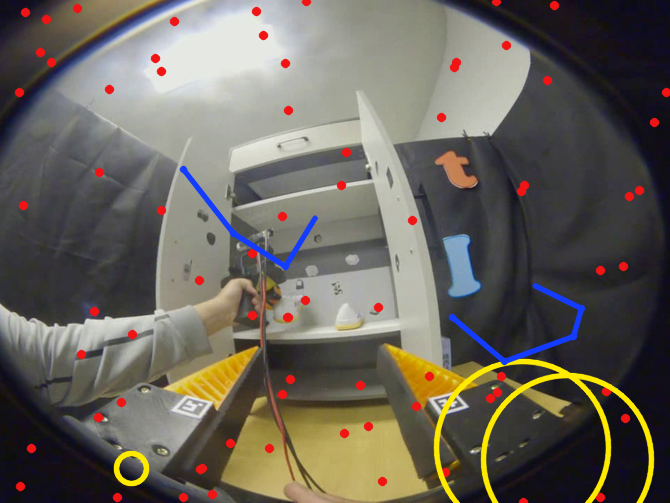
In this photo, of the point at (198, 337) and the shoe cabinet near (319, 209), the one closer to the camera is the point at (198, 337).
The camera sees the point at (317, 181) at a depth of 87.7 cm.
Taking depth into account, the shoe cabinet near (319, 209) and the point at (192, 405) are 78.1 cm apart.
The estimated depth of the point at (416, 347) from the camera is 33.8 cm.
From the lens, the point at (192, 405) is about 5.5 cm away.
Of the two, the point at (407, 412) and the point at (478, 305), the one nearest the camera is the point at (407, 412).
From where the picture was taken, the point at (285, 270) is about 87.8 cm away.
